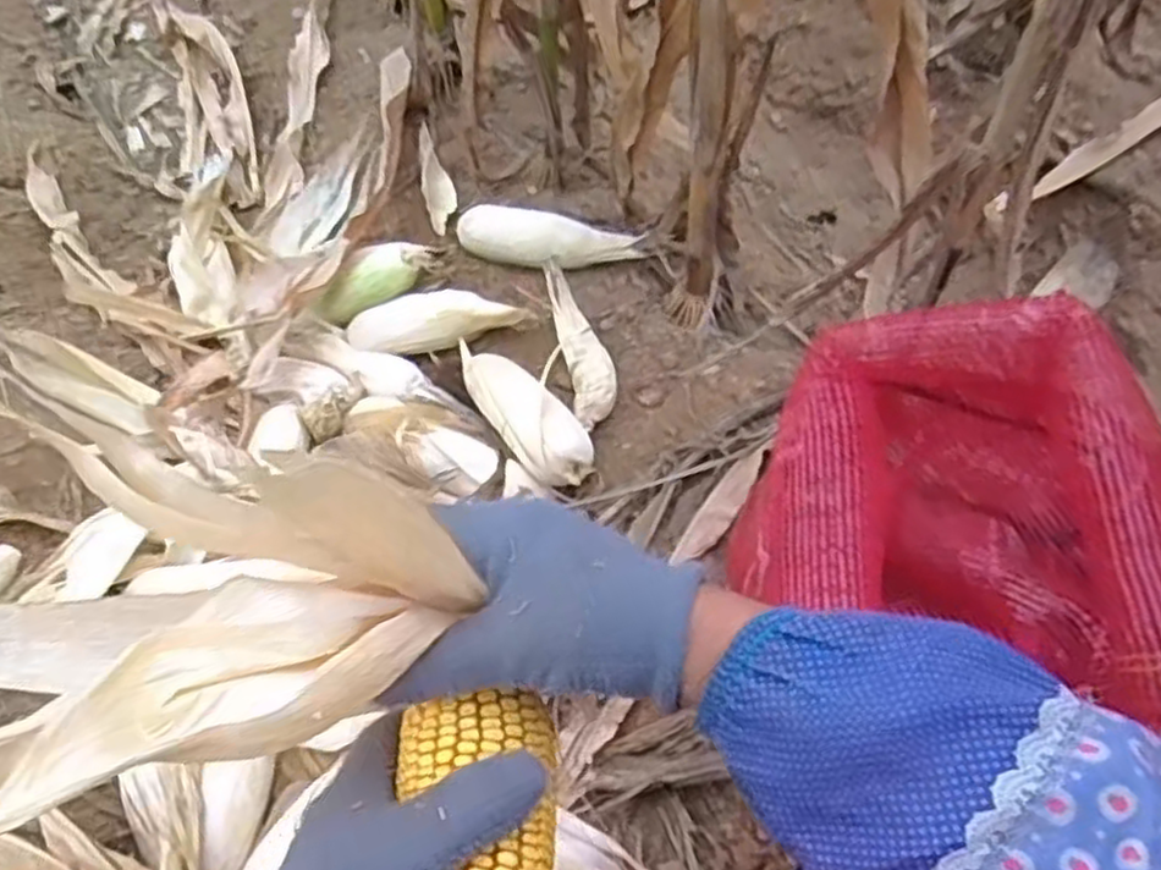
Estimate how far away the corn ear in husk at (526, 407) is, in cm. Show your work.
Endpoints: (461, 343), (583, 482)
True size: about 18.6 cm
Size in the image = sqrt((583 - 461)^2 + (482 - 343)^2) = 185 px
Focal length: about 910 px
Depth = focal length * true size / size in the image = 910 * 18.6 / 185 = 91.5 cm
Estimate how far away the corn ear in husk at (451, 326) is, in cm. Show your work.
Endpoints: (344, 337), (534, 314)
True size: about 21.8 cm
Size in the image = sqrt((534 - 344)^2 + (337 - 314)^2) = 191 px
Depth = focal length * true size / size in the image = 910 * 21.8 / 191 = 103.9 cm
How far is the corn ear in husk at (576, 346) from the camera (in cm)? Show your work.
Endpoints: (552, 262), (596, 426)
True size: about 18.0 cm
Size in the image = sqrt((596 - 552)^2 + (426 - 262)^2) = 170 px
Depth = focal length * true size / size in the image = 910 * 18.0 / 170 = 96.4 cm
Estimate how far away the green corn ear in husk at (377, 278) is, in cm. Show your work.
Endpoints: (317, 311), (436, 250)
True size: about 16.0 cm
Size in the image = sqrt((436 - 317)^2 + (311 - 250)^2) = 134 px
Depth = focal length * true size / size in the image = 910 * 16.0 / 134 = 108.7 cm
